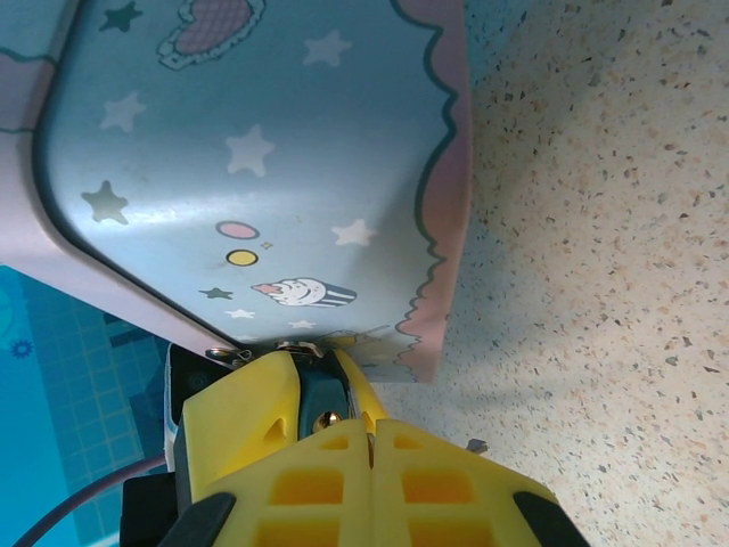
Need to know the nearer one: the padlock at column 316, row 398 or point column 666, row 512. The padlock at column 316, row 398
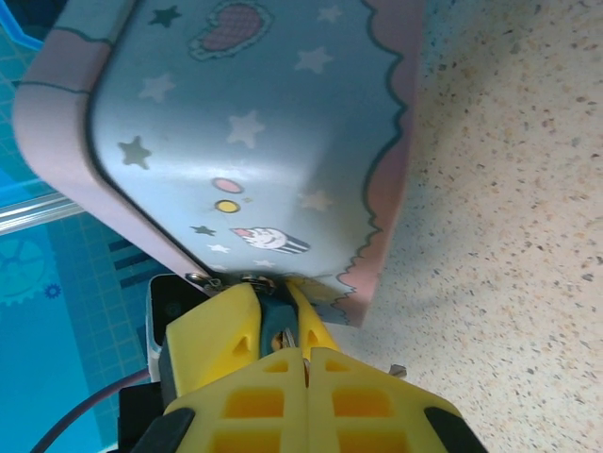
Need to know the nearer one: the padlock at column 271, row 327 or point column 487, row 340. The padlock at column 271, row 327
